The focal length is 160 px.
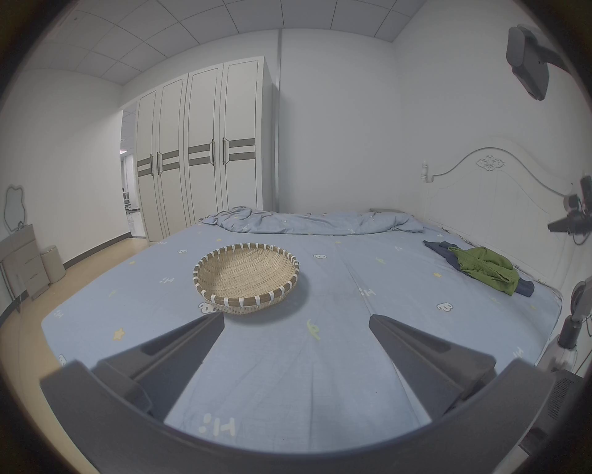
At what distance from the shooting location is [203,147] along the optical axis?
3.995ft

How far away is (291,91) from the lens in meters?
1.449

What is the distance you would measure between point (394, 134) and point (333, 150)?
822 millimetres

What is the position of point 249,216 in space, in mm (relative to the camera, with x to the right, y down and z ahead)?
(-322, -141, 1068)

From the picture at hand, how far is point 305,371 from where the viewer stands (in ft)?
0.692

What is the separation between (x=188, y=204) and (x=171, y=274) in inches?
48.85

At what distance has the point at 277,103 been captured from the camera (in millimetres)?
1492

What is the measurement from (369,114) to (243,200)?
1748 millimetres

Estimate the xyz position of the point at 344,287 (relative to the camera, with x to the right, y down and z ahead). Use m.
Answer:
(0.134, 0.143, 0.429)

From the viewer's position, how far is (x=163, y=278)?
430 millimetres

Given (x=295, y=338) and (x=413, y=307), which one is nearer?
(x=295, y=338)

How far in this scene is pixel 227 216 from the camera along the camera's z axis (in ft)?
3.442

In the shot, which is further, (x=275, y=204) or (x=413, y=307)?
(x=275, y=204)

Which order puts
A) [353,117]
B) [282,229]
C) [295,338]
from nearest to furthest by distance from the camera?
[295,338] → [282,229] → [353,117]

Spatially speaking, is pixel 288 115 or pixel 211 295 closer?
pixel 211 295

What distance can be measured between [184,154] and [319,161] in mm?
1437

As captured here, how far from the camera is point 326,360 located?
229 millimetres

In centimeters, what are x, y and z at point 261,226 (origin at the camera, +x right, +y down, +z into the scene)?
(-20.5, -6.3, 92.6)

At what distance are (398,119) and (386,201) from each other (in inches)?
41.93

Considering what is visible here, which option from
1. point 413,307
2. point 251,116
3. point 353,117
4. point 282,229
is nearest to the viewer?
point 413,307

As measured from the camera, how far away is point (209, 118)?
3.691 ft

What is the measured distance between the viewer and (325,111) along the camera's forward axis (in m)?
1.524

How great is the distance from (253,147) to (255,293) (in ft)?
4.120
